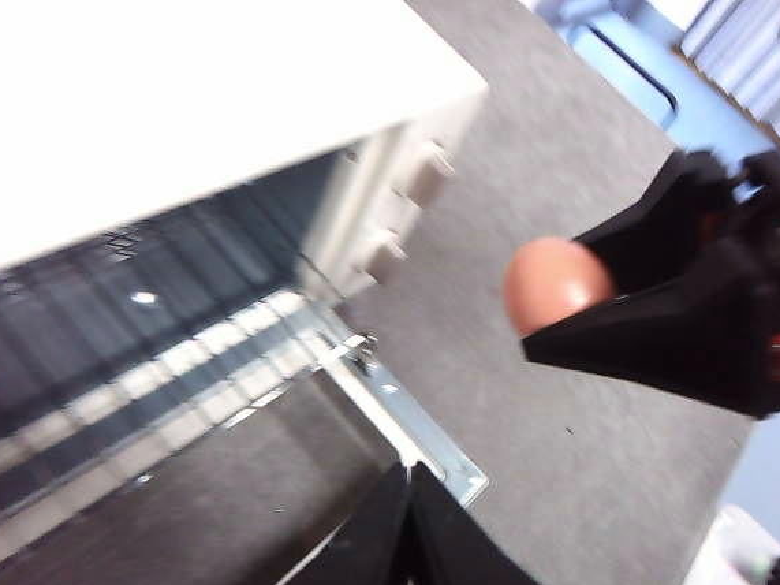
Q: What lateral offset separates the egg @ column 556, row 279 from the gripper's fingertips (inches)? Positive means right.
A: +2.1
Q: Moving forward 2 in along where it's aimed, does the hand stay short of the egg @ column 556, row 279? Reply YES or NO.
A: YES
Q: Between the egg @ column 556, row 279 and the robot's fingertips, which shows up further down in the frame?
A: the robot's fingertips
